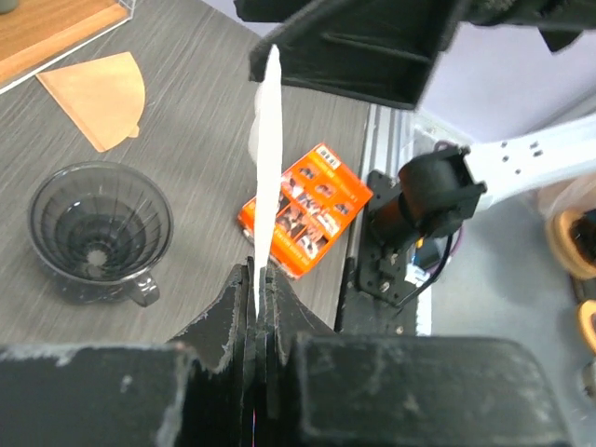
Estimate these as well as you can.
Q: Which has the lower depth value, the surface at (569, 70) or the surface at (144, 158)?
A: The surface at (144, 158) is nearer the lens.
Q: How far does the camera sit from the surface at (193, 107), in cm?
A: Approximately 50.1 centimeters.
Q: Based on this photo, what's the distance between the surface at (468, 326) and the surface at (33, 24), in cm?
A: Around 65.1 centimeters.
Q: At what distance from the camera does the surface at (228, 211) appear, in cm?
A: 45.5 centimeters.
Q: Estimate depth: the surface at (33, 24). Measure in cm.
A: It's roughly 42.5 centimeters from the lens.
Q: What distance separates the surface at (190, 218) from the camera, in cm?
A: It's about 42.7 centimeters away.
